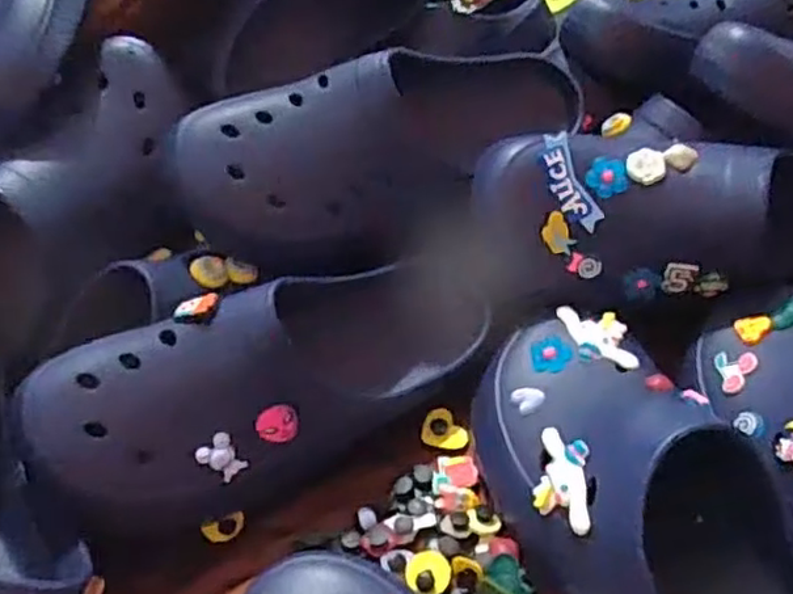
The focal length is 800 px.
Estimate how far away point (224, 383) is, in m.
0.41
